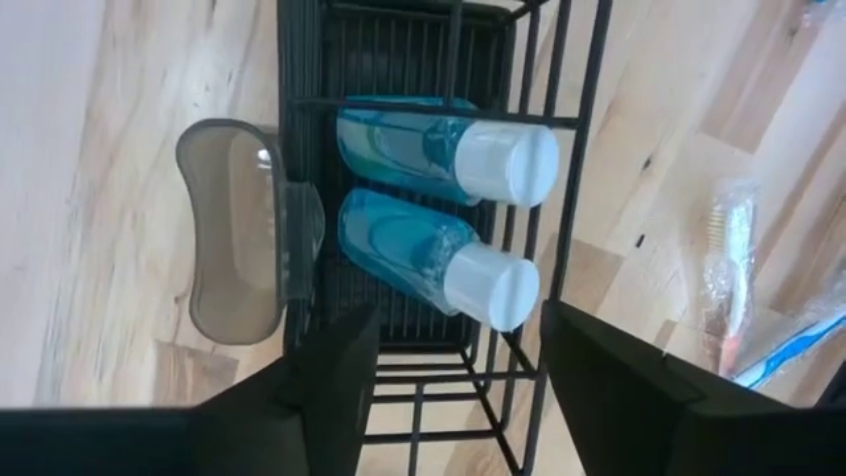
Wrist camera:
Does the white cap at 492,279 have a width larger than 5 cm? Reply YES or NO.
NO
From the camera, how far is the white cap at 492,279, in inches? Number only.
4.8
